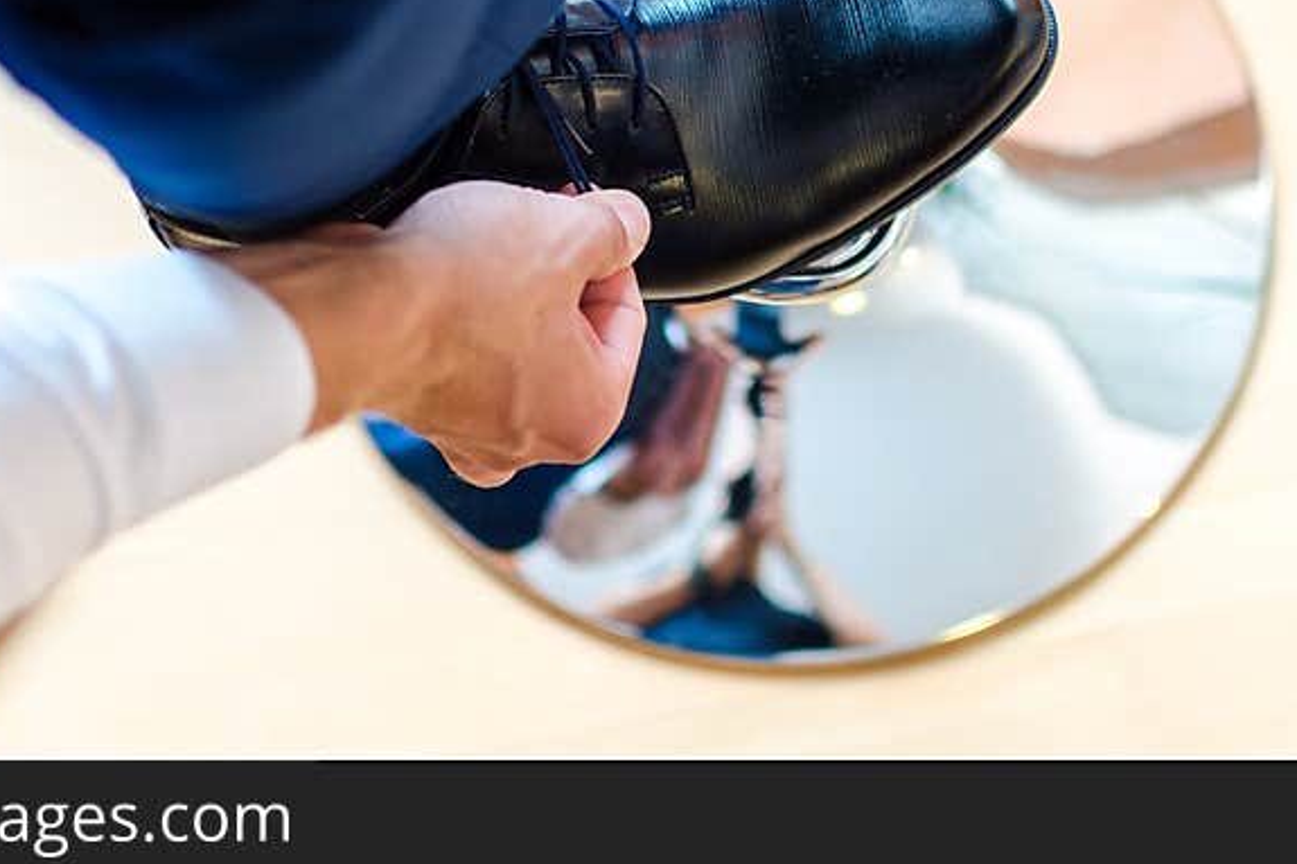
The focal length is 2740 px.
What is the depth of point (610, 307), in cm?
94.7
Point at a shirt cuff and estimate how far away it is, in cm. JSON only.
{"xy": [195, 368], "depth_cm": 77.3}
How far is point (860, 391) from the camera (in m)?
1.231
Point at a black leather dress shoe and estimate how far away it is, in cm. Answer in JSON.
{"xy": [736, 109], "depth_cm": 100.8}
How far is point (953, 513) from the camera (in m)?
1.200
